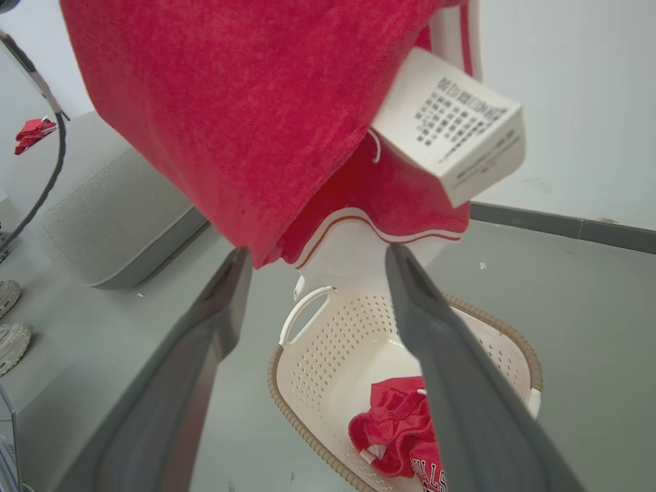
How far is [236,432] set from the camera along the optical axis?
55.2cm

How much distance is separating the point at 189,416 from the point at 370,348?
1.545ft

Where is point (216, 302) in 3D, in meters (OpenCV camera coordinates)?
(-0.029, 0.015, 0.087)

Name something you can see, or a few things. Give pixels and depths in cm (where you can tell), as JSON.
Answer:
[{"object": "hanging garment", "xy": [246, 103]}, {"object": "cream basket", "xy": [342, 334], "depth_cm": 48.2}]

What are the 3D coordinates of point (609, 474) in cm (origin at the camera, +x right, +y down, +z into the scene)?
(31.5, 25.7, 38.9)

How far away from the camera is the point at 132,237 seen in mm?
818

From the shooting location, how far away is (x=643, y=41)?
14.74 inches

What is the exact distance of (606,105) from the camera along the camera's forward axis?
0.440 m

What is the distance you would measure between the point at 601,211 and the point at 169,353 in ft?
2.171

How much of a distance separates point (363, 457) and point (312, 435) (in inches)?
3.62

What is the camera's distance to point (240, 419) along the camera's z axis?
566 mm

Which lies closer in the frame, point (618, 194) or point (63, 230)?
point (618, 194)

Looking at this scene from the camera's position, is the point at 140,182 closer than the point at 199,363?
No

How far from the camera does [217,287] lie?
9.3cm

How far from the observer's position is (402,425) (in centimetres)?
40.3

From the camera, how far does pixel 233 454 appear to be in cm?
52.7

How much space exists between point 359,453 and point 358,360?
121 millimetres
